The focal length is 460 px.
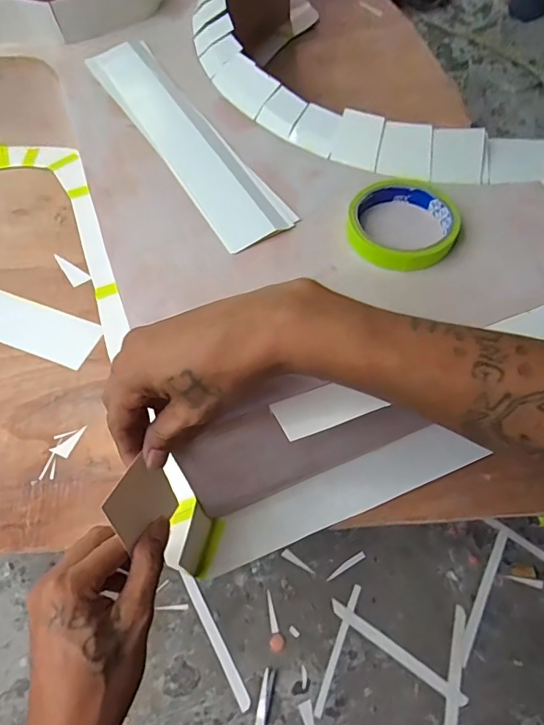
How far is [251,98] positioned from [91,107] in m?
0.182

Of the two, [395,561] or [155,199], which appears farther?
[395,561]

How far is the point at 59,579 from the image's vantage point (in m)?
0.269

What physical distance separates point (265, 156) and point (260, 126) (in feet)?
0.156

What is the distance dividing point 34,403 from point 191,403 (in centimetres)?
30.8

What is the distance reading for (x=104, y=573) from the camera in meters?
0.288

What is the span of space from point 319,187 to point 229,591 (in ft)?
1.679

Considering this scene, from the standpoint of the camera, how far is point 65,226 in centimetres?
60.4

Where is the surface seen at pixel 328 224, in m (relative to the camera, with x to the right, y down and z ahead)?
(0.049, -0.121, 0.397)

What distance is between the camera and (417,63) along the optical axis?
74.2 cm

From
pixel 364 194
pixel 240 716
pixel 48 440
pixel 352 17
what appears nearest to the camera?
pixel 364 194

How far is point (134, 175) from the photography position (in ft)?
1.457

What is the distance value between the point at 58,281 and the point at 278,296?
423 mm

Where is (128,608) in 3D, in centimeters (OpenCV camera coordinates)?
(-8.8, 15.0, 27.8)

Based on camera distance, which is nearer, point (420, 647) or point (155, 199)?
point (155, 199)

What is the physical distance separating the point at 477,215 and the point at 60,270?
47.6cm

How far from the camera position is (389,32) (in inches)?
31.44

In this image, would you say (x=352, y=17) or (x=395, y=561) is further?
(x=352, y=17)

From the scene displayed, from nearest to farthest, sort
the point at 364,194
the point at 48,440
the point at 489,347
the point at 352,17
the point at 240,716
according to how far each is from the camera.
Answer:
the point at 489,347
the point at 364,194
the point at 48,440
the point at 240,716
the point at 352,17

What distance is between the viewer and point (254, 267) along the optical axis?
1.269ft

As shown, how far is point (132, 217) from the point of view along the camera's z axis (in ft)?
1.361

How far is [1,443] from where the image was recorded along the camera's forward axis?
1.512ft

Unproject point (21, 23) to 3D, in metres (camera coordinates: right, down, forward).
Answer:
(-0.297, -0.403, 0.541)
